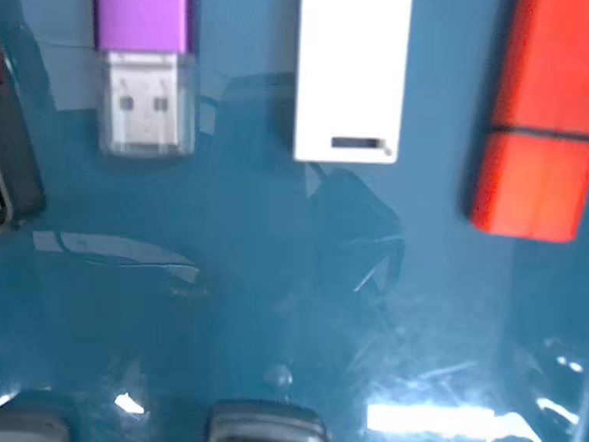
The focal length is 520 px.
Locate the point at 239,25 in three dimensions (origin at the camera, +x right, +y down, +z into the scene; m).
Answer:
(-0.010, -0.031, 0.095)

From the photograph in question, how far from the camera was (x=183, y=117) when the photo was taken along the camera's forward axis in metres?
0.09

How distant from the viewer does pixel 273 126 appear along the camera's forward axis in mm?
98

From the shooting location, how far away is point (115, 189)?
0.319 ft

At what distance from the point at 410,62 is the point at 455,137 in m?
0.01

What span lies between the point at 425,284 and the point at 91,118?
6.9 centimetres

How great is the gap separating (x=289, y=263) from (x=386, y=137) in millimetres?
28

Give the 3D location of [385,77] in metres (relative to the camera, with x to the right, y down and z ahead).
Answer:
(0.014, -0.022, 0.092)

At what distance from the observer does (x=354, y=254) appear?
0.10 metres

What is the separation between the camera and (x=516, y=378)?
0.347 ft

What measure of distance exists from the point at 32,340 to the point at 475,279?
0.09 meters

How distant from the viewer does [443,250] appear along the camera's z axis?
10.2cm

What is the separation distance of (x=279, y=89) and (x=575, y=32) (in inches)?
1.90

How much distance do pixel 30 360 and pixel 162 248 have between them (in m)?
0.04

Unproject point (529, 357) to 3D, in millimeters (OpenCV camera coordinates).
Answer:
(47, 26, 105)

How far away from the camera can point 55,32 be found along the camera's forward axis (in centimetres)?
9.4

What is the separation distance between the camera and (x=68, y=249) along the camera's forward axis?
0.321ft

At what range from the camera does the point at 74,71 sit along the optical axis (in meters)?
0.10
